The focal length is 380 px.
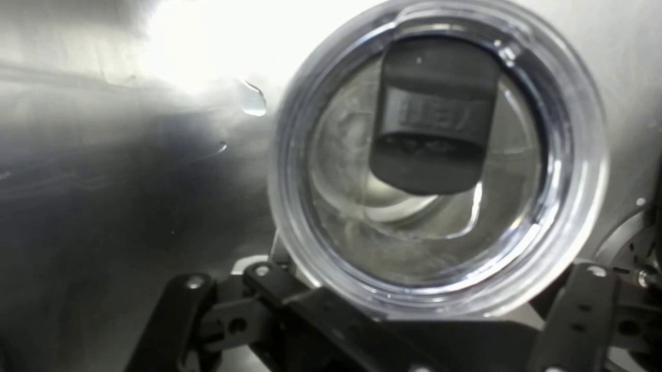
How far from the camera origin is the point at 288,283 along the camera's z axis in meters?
0.107

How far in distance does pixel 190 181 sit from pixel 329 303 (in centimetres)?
13.7

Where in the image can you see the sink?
(103, 154)

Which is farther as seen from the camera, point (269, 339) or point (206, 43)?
point (206, 43)

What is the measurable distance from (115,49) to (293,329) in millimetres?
163

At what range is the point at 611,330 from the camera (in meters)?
0.084

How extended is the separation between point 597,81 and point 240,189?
19.5cm

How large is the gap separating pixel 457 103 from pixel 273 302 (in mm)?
75

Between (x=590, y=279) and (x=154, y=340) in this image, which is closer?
(x=154, y=340)

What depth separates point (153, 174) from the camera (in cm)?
19.7

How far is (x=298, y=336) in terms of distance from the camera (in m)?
0.093

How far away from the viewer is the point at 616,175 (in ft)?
0.679

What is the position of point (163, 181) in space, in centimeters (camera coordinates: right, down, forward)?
(-8.8, -0.4, 20.0)

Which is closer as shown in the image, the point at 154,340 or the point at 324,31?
the point at 154,340

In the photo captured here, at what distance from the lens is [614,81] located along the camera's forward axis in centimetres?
19.6

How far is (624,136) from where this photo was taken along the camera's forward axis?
202mm

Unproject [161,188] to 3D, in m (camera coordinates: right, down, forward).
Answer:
(-0.089, 0.000, 0.200)

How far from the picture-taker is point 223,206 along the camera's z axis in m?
0.207
